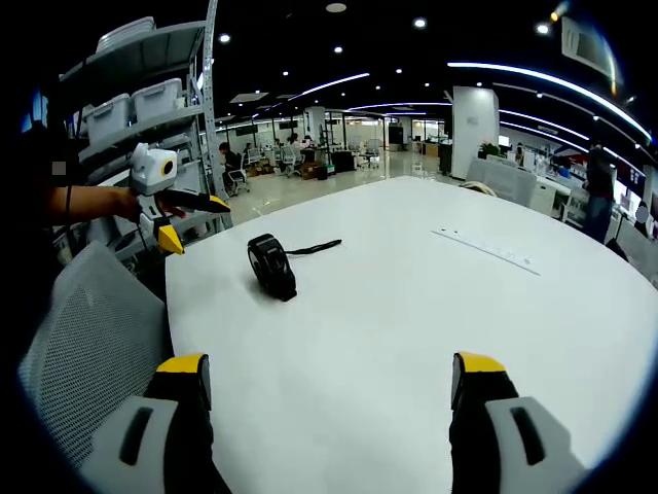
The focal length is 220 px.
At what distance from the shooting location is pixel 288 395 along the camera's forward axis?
0.19 meters

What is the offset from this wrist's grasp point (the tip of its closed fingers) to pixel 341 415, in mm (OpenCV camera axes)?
(5, 94, 43)

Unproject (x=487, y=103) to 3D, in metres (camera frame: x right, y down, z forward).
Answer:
(3.504, -3.405, 3.049)

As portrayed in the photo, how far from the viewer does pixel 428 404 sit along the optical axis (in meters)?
0.16

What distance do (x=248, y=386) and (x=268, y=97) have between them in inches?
259.61

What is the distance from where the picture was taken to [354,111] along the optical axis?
17.554ft

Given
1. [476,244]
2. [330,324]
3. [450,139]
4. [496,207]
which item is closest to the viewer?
[330,324]

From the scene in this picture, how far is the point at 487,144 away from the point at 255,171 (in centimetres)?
558.2

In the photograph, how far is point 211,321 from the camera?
0.29 m

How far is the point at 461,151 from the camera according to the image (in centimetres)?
403.9

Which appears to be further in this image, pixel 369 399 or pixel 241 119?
pixel 241 119

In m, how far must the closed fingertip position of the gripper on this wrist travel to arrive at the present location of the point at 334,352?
0.12

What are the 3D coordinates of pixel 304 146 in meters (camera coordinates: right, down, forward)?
(-0.708, -2.723, 5.008)

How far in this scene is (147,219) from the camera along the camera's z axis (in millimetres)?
215

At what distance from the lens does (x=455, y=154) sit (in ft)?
13.66

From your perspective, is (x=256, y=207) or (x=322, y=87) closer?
(x=256, y=207)

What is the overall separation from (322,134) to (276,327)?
585.6 cm

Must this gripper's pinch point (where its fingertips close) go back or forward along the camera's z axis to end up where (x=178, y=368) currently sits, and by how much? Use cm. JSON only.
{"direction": "back", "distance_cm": 5.0}

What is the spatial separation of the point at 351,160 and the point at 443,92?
342.8 centimetres

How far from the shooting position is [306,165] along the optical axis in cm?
469.5

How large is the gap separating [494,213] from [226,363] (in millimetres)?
822

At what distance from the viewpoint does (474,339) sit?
22.2 centimetres

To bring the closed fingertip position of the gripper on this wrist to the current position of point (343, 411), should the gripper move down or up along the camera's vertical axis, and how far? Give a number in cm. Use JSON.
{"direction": "down", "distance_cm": 9.2}

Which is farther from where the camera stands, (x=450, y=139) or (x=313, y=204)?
(x=450, y=139)

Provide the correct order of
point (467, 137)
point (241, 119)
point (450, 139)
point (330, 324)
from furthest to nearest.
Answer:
point (241, 119) → point (450, 139) → point (467, 137) → point (330, 324)

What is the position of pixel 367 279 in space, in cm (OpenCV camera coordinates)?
(5.7, 4.2, 35.4)

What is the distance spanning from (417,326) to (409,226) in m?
0.32
